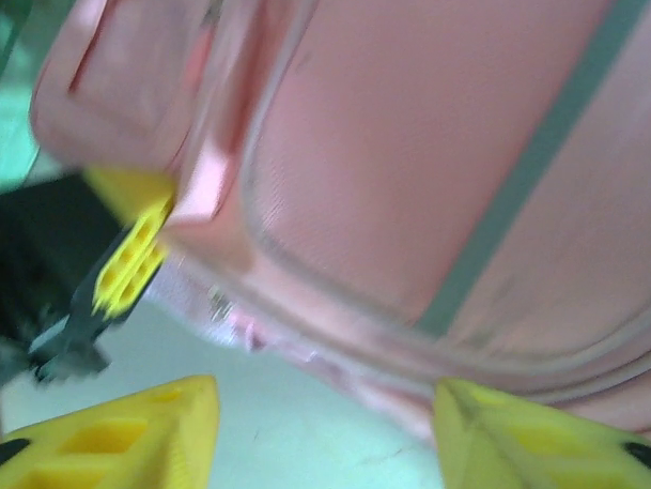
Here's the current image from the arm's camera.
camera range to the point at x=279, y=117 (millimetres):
165
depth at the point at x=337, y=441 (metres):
0.26
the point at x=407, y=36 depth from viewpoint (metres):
0.15
